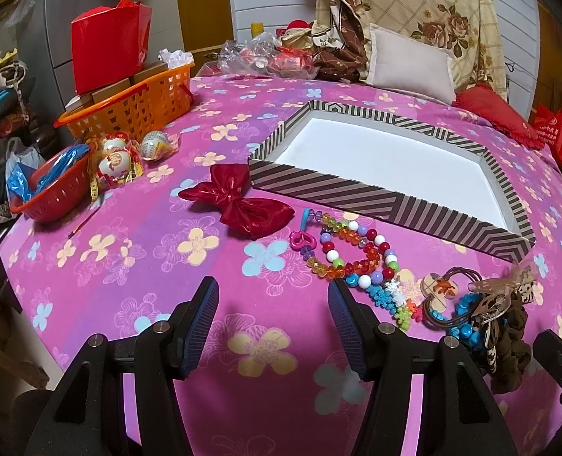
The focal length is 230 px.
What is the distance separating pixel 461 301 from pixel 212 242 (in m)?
0.219

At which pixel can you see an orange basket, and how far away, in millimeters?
[131,104], 302 millimeters

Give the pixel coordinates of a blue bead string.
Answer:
(465,330)

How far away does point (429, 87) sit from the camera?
675 millimetres

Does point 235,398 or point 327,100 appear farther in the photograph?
point 327,100

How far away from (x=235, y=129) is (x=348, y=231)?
0.258m

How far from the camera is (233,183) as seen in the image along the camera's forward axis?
0.751 feet

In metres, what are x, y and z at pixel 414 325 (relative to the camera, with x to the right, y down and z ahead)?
(0.097, 0.070, 0.138)

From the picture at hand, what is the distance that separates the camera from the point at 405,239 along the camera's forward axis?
0.640 feet

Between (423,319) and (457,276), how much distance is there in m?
0.063

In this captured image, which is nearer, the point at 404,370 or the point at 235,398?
the point at 404,370

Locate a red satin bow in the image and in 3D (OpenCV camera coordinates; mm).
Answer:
[237,203], at (-38, -22, 206)

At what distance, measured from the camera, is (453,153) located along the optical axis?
0.307 metres

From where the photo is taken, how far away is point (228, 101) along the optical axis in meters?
0.496

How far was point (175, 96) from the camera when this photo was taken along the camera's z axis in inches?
16.16

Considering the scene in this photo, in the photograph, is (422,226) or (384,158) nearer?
(422,226)

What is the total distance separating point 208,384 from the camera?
119mm

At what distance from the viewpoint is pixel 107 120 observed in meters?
0.278

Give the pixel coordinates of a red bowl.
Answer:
[53,193]

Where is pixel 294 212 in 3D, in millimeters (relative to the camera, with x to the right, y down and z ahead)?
(12, -14, 215)

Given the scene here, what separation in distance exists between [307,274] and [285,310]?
34 millimetres

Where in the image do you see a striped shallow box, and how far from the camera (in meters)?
(325,186), 0.209 meters

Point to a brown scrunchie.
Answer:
(511,343)
